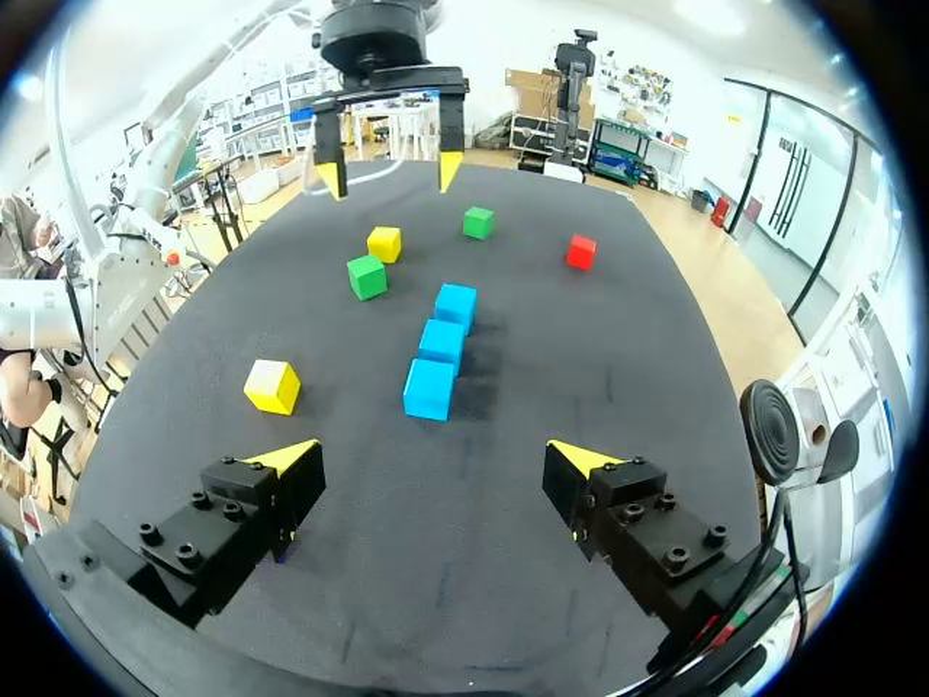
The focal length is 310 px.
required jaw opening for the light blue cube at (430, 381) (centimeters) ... 3.0
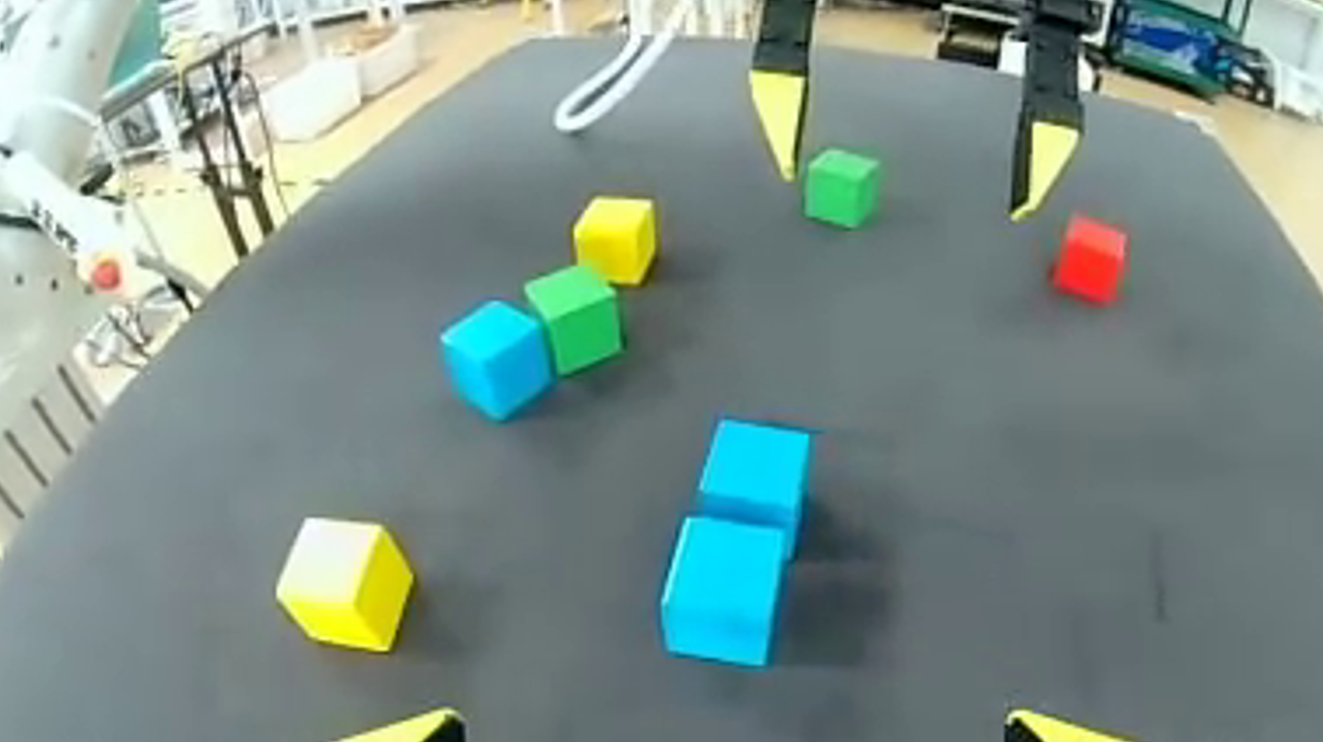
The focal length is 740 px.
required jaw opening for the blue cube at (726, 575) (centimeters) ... 3.1
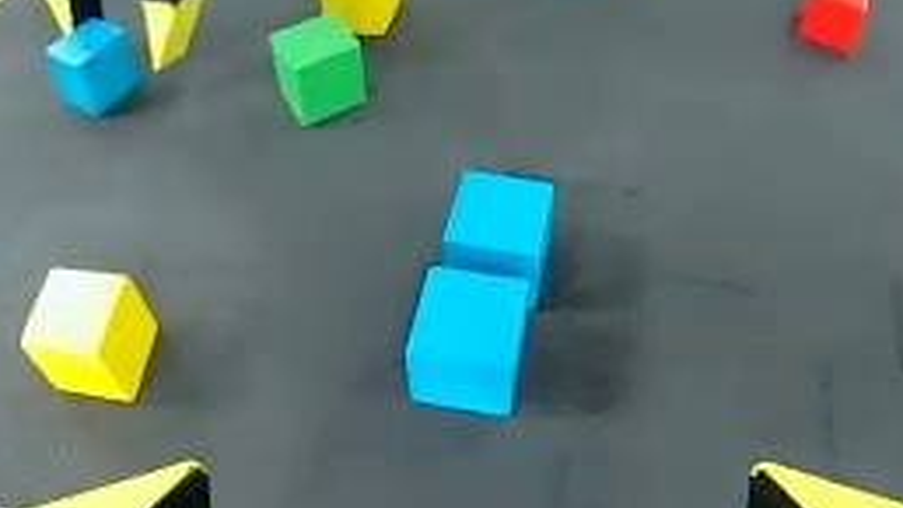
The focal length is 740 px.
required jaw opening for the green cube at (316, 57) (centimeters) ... 3.7
